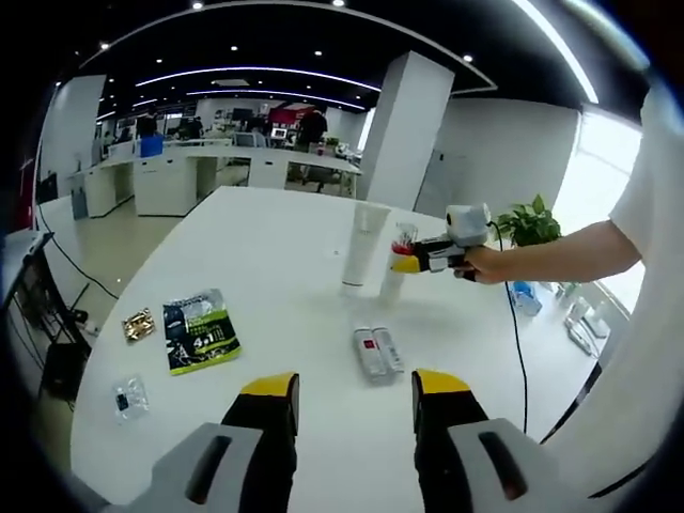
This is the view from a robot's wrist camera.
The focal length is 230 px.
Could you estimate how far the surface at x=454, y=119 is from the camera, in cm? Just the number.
277.6

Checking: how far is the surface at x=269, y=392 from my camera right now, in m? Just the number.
0.081

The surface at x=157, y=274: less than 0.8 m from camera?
Yes

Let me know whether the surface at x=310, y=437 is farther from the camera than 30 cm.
No

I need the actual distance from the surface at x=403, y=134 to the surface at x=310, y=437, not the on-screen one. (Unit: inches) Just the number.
113.5

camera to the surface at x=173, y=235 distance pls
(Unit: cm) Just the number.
47.1

